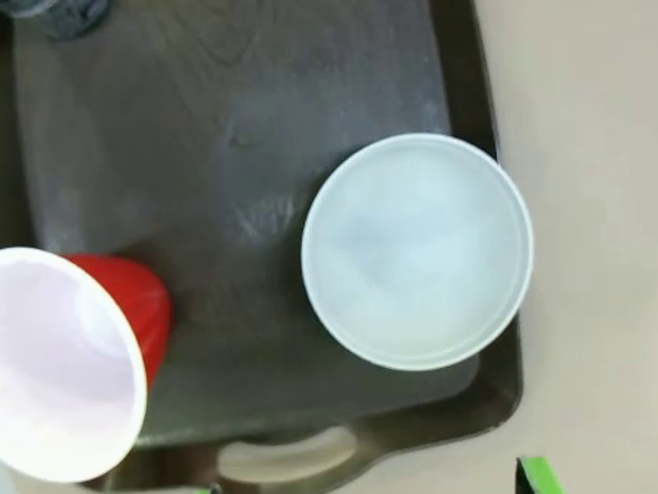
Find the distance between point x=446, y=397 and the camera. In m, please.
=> Depth: 0.328 metres.
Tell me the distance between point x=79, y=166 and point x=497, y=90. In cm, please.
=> About 24.9 centimetres, straight-line.
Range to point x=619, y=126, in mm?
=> Roughly 328 millimetres from the viewpoint.
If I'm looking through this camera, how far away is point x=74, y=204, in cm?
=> I'd estimate 27.2 centimetres.
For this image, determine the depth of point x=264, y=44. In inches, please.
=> Around 10.9 inches.
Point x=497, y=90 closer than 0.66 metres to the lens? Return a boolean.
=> True
